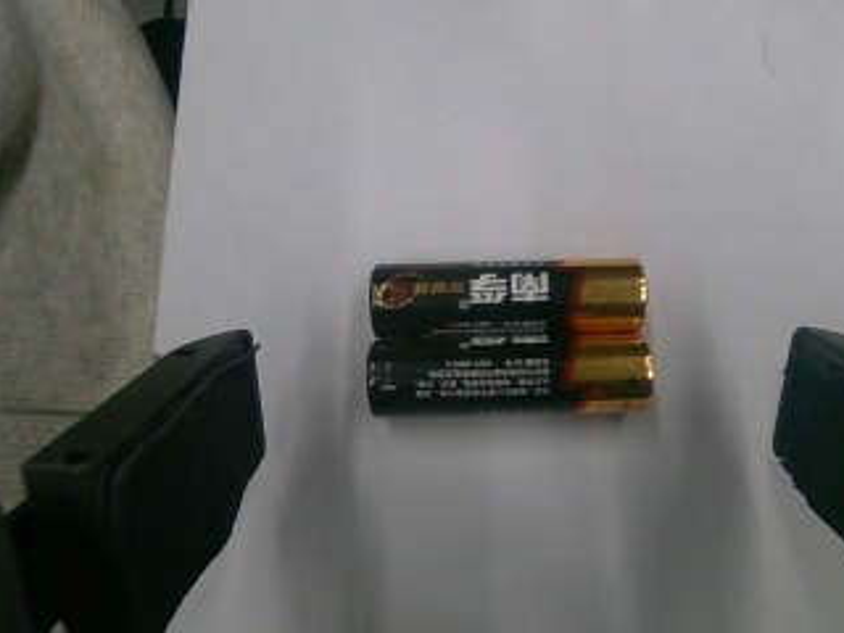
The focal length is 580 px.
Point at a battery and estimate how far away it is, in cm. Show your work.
Location: (520, 373)
Endpoints: (367, 376), (652, 373)
Apparent span = √((652 - 367)² + (376 - 373)²) = 285 px
True span ≈ 4.9 cm
Distance = focal length · true span / apparent span = 580 · 4.9 / 285 = 10.0 cm
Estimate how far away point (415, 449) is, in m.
0.110
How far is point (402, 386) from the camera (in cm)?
9.8
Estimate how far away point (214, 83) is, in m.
0.130
